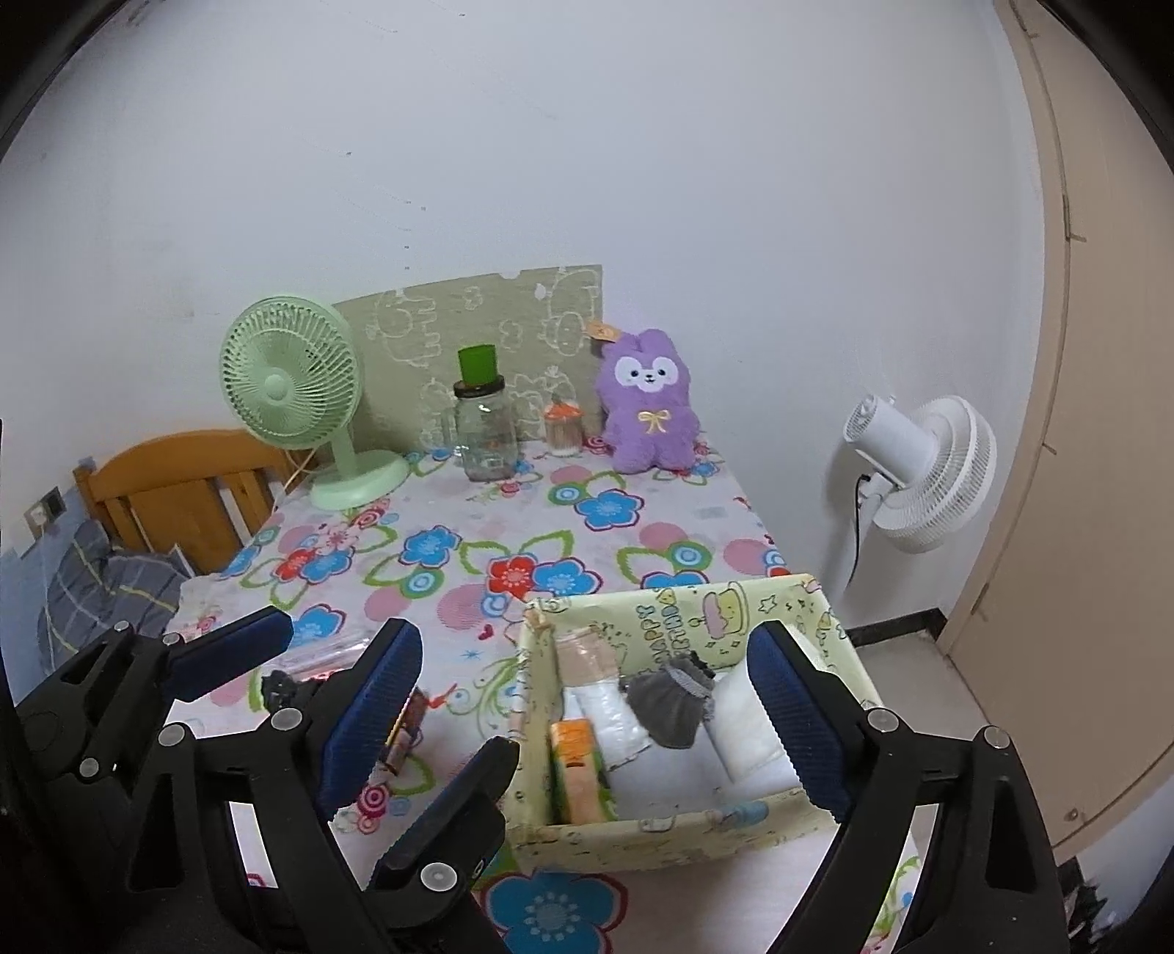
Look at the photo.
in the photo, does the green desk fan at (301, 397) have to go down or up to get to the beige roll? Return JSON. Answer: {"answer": "down"}
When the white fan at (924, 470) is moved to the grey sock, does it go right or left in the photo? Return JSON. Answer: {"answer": "left"}
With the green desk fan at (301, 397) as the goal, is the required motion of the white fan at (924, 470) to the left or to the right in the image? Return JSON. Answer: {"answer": "left"}
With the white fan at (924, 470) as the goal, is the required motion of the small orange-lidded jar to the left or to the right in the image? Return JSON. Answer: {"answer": "right"}
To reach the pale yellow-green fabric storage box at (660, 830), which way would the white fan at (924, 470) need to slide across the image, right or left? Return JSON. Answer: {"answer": "left"}
